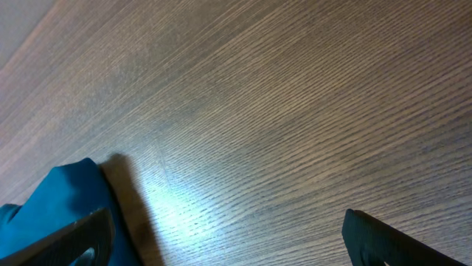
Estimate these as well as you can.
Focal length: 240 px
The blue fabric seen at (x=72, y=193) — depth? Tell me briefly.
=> 217 mm.
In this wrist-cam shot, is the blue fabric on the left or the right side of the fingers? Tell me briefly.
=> left
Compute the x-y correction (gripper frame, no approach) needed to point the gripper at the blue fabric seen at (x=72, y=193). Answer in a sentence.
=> It's 148 mm left and 70 mm down.
